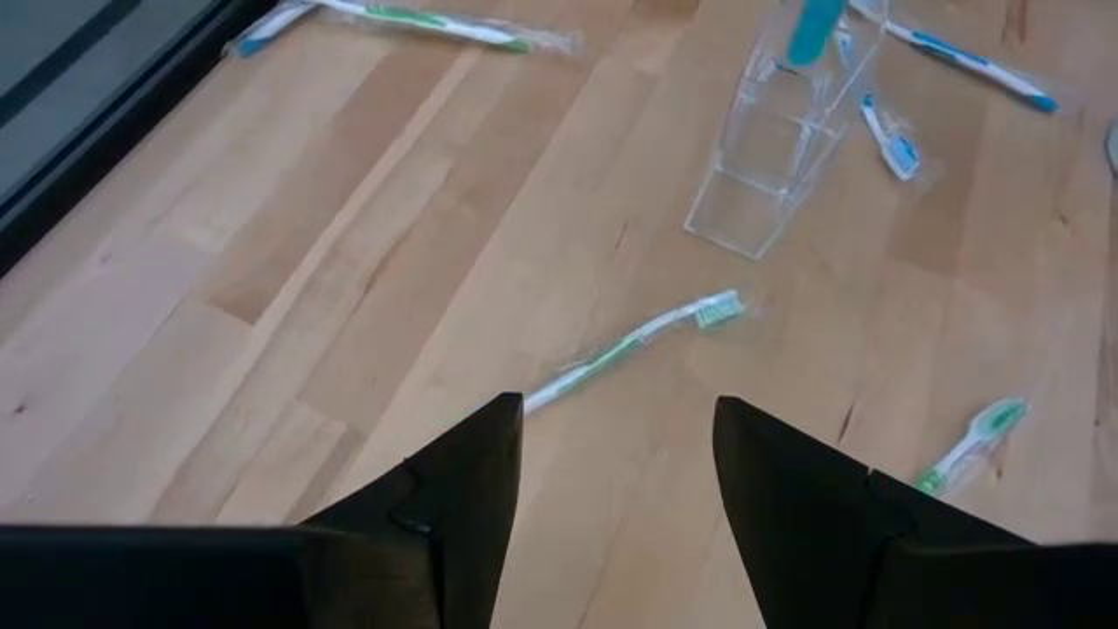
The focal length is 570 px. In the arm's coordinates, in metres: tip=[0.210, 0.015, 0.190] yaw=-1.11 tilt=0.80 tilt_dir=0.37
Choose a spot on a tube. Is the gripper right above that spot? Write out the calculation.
Tube: pixel (813, 27)
Spot straight below the gripper: (549, 524)
Gap right in the picture ≈ 0.135 m
Gap up in the picture ≈ 0.250 m
Picture right, in the arm's axes = (cos(yaw), sin(yaw)) = (cos(-1.11), sin(-1.11)) = (0.445, -0.896)
Picture up, in the arm's axes = (-sin(yaw), cos(yaw)) = (0.896, 0.445)
Move = gap right × picture right + gap up × picture up = 0.135 × (0.445, -0.896) + 0.250 × (0.896, 0.445) = (0.284, -0.010) m
Target = tip + move = (0.210, 0.015) + (0.284, -0.010) = (0.494, 0.005) m
Distance to move = √(0.284² + (-0.010)²) = 0.284 m
Lined up (within 0.02 m)? 0.284 ≥ 0.02, so no
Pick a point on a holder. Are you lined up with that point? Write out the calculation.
Holder: pixel (779, 142)
Spot straight below the gripper: (549, 524)
Gap right in the picture ≈ 0.160 m
Gap up in the picture ≈ 0.257 m
Picture right, in the arm's axes = (cos(yaw), sin(yaw)) = (cos(-1.11), sin(-1.11)) = (0.445, -0.896)
Picture up, in the arm's axes = (-sin(yaw), cos(yaw)) = (0.896, 0.445)
Move = gap right × picture right + gap up × picture up = 0.160 × (0.445, -0.896) + 0.257 × (0.896, 0.445) = (0.301, -0.029) m
Target = tip + move = (0.210, 0.015) + (0.301, -0.029) = (0.511, -0.014) m
Distance to move = √(0.301² + (-0.029)²) = 0.302 m
Lined up (within 0.02 m)? 0.302 ≥ 0.02, so no
